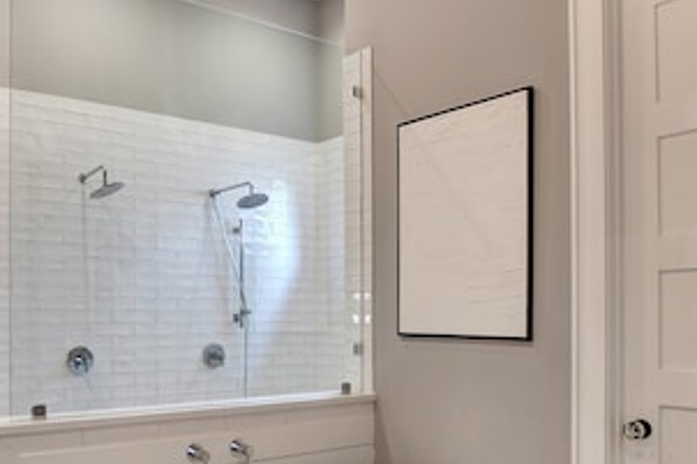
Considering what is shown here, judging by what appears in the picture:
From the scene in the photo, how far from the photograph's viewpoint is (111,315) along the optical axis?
2.42 m

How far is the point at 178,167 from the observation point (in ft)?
8.78

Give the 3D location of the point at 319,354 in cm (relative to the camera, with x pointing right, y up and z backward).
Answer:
(-14, -54, -297)

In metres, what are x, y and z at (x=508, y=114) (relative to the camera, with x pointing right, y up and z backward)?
(0.53, 0.40, -2.59)

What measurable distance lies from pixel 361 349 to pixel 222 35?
4.80 feet

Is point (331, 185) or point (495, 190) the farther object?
point (331, 185)

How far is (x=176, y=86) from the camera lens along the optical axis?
2.73 metres

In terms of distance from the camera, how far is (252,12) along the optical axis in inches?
174

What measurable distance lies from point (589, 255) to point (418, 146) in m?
0.82

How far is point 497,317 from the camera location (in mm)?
2552

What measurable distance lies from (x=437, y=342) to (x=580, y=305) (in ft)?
1.92

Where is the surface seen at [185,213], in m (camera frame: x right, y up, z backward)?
(-0.66, 0.07, -2.70)

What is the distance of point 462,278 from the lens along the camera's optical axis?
2672 millimetres

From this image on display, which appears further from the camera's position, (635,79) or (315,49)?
(315,49)

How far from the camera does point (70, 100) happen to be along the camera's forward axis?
2.42 m

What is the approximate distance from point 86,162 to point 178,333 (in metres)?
0.74

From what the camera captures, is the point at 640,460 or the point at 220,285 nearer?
the point at 640,460

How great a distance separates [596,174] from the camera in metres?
2.36

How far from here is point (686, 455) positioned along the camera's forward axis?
7.28 ft

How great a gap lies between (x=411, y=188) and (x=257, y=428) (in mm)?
1143

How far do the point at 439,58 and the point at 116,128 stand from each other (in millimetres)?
1277
